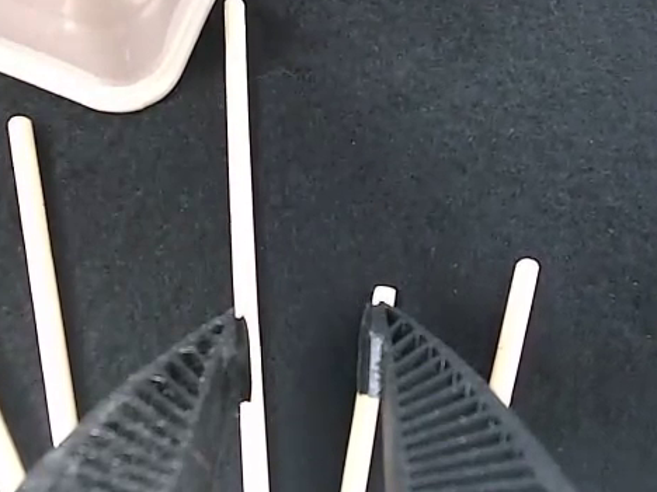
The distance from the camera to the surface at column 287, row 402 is 0.155m.
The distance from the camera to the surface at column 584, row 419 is 0.164m.
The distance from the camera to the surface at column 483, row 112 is 0.186m.
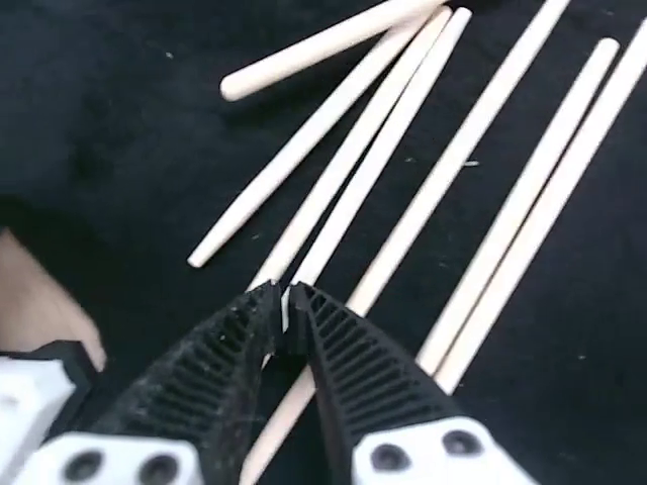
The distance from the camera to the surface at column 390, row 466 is 0.076m.
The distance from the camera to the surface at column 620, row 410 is 0.122m.
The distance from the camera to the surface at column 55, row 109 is 0.130m.
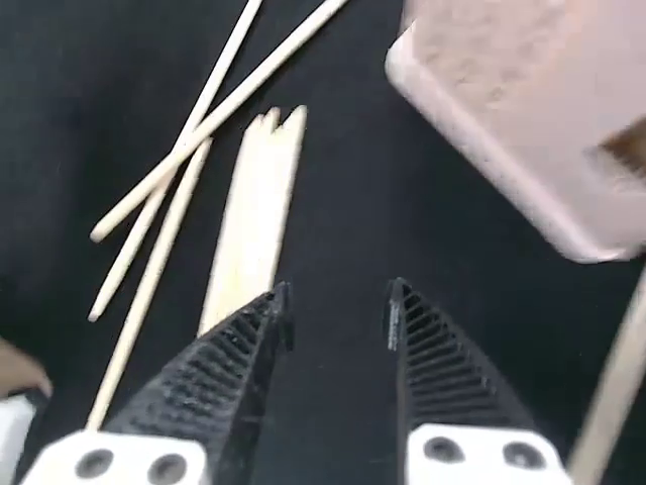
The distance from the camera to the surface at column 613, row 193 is 0.164m.
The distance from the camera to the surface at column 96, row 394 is 0.205m.
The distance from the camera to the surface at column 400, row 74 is 0.219m.
